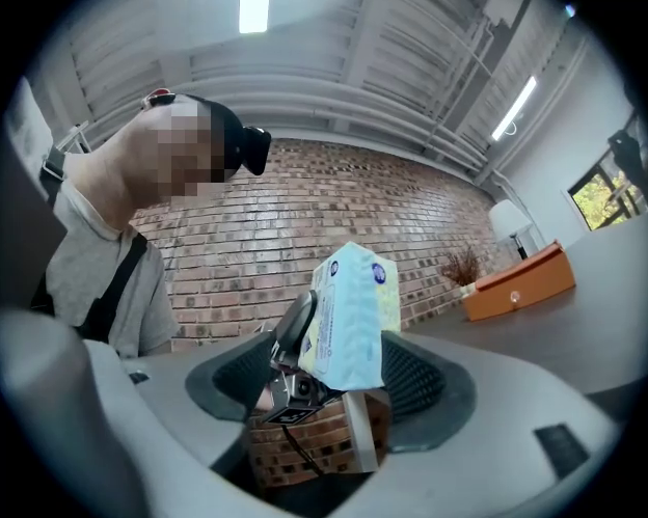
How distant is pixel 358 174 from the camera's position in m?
1.005

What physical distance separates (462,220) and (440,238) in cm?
53.9

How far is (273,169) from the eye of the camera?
0.858 m

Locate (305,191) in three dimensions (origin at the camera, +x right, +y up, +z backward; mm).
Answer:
(-101, 376, -828)

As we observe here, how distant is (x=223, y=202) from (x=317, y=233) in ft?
1.657

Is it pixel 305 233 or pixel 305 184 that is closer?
pixel 305 233

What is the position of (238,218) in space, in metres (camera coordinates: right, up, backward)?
(-0.404, 0.191, -0.673)

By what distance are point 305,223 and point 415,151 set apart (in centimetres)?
195.9

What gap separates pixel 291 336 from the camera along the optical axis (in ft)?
0.511

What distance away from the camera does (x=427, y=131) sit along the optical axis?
1.186 meters

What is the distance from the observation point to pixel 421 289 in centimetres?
71.8

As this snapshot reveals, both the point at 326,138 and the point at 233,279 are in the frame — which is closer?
the point at 233,279

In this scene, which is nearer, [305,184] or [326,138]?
[305,184]

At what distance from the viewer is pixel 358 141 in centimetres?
125.8

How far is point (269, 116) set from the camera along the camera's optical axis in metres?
1.125

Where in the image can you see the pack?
(351, 304)

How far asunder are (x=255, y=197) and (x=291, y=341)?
778 mm

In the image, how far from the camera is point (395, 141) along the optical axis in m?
1.507
